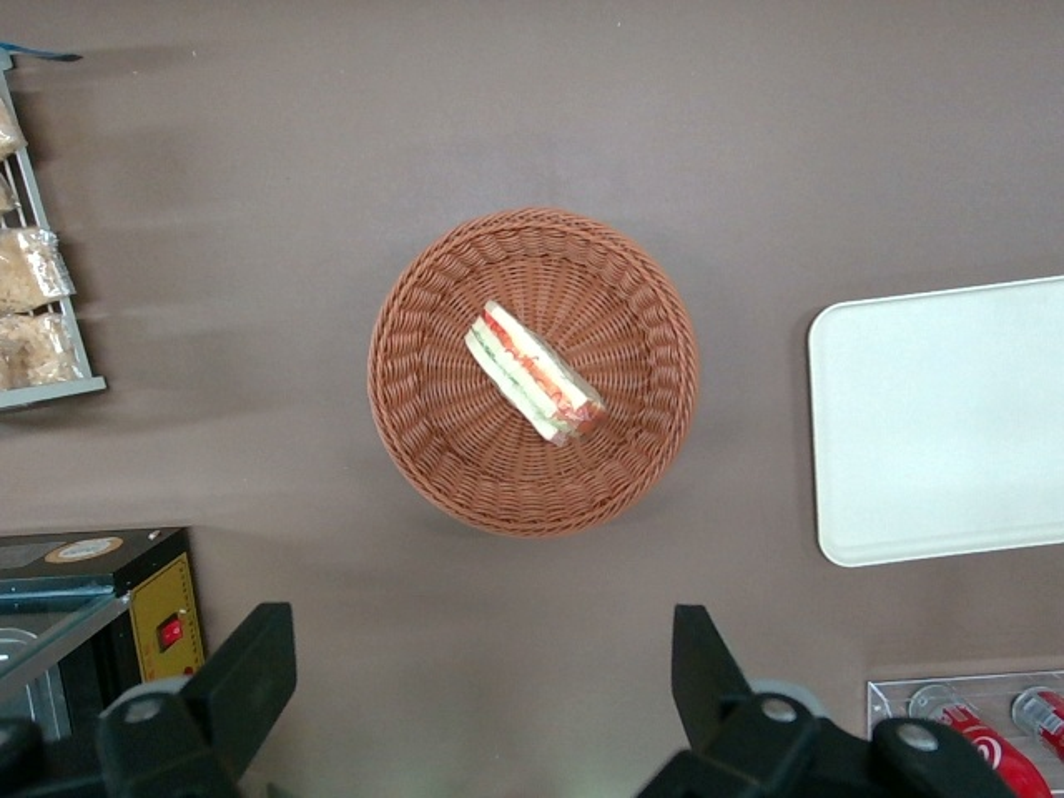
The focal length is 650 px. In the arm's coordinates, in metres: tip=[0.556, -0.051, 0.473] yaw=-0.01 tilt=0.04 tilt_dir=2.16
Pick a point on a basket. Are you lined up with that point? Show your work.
Basket: at (416, 449)
Spot straight below the gripper: (528, 413)
Gap right in the picture ≈ -0.107 m
Gap up in the picture ≈ -0.046 m
Picture right, in the arm's axes = (cos(yaw), sin(yaw)) = (cos(-0.01), sin(-0.01)) = (1.000, -0.010)
Picture up, in the arm's axes = (-sin(yaw), cos(yaw)) = (0.010, 1.000)
Move = gap right · picture right + gap up · picture up = -0.107 · (1.000, -0.010) + (-0.046) · (0.010, 1.000) = (-0.107, -0.045) m
New position = tip + move = (0.556, -0.051) + (-0.107, -0.045) = (0.449, -0.096) m
Length of the move = √((-0.107)² + (-0.045)²) = 0.116 m
Lined up (within 0.02 m)? 0.116 ≥ 0.02, so no
